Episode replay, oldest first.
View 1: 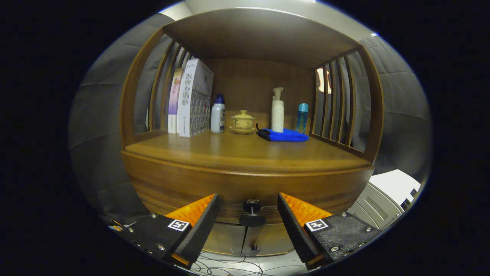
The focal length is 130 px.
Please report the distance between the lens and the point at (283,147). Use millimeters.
283 millimetres.
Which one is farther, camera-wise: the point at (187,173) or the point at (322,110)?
The point at (322,110) is further away.
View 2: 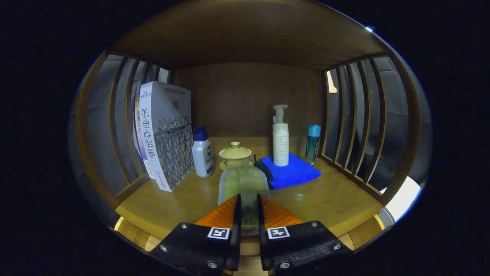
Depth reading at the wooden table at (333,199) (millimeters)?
Around 184 millimetres.
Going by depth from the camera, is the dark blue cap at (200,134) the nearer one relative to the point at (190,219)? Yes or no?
no
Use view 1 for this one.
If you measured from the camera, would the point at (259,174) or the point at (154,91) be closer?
The nearer one is the point at (259,174).
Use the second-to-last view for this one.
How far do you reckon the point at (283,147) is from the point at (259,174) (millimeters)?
Just about 142 millimetres.
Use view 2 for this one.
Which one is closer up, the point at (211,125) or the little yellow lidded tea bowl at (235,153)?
Closer: the little yellow lidded tea bowl at (235,153)
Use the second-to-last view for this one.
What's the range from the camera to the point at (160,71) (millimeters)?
It's roughly 219 millimetres from the lens.
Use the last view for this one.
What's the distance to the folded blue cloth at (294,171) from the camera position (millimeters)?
Around 276 millimetres.
